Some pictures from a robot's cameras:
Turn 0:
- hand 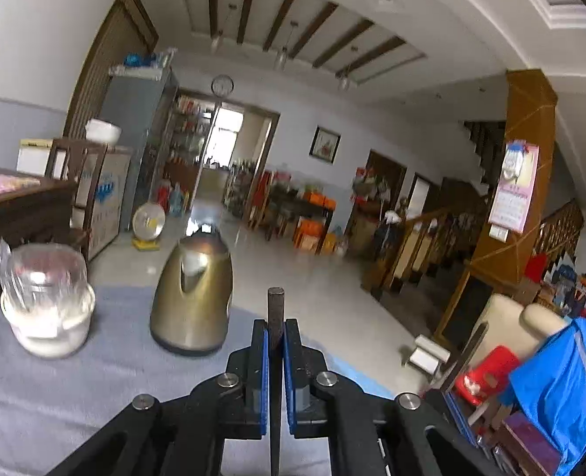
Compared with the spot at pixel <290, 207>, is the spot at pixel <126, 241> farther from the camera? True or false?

false

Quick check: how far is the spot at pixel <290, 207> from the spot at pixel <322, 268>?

1.3 m

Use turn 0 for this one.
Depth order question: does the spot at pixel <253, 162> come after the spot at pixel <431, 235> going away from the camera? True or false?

true

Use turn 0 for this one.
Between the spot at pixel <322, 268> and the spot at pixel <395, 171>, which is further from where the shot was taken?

the spot at pixel <395, 171>

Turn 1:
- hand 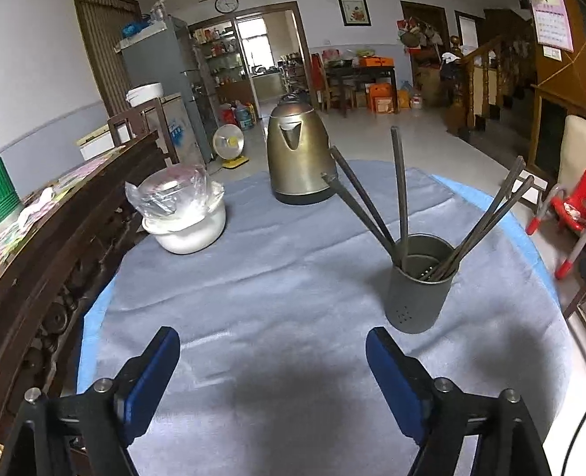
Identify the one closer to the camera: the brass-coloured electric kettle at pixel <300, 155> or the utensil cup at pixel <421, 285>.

the utensil cup

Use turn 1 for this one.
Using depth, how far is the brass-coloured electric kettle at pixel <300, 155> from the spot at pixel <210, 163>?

2.6 m

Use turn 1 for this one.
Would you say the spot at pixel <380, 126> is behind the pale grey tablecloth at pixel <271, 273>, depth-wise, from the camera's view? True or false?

true

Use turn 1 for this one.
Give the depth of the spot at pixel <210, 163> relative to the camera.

2.8 m

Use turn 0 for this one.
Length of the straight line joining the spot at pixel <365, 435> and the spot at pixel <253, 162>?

4.9 m

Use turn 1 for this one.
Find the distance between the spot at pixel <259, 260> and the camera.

0.5 m

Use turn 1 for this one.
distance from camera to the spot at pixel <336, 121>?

3.4 m

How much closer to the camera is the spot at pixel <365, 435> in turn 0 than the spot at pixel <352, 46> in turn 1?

3.5 m

